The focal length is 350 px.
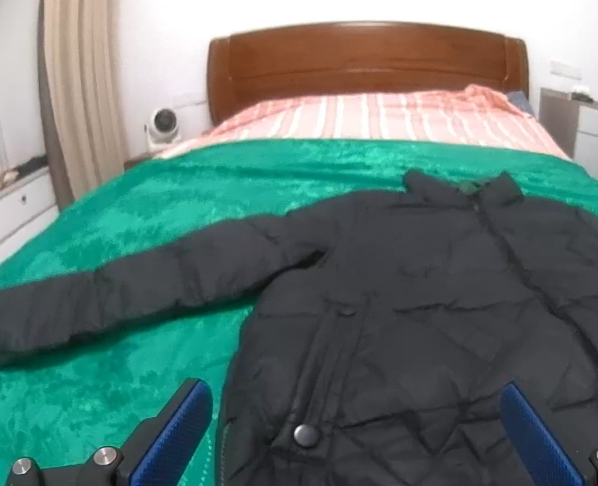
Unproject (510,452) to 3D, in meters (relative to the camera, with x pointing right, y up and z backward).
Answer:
(0.106, -0.107, -0.129)

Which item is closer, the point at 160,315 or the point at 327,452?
the point at 327,452

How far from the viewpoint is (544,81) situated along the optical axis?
1577 mm

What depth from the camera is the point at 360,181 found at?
0.68 metres

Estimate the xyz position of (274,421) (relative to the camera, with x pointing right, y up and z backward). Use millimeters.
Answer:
(-16, -98, -173)

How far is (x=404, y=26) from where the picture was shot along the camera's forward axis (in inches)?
62.38

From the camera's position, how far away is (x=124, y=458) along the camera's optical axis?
0.06m

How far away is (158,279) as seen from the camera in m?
0.34

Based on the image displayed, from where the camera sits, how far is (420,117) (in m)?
1.45

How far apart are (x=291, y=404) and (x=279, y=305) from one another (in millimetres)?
100

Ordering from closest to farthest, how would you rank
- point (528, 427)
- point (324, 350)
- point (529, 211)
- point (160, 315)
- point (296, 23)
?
1. point (528, 427)
2. point (324, 350)
3. point (160, 315)
4. point (529, 211)
5. point (296, 23)

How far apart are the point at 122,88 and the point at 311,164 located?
191.6cm

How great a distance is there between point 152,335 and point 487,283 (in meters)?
0.30

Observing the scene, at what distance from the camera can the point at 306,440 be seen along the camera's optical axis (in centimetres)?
16.5

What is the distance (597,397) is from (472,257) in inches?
8.25

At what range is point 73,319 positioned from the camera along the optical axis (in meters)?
0.29

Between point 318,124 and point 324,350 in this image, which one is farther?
point 318,124

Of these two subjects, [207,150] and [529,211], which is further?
[207,150]

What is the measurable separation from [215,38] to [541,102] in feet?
6.59

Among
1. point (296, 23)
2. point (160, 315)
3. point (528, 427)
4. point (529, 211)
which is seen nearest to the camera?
point (528, 427)

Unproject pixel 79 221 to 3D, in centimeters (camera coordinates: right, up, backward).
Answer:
(-46.2, 5.9, -62.0)

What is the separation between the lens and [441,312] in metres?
0.24

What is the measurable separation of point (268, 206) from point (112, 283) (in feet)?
1.00
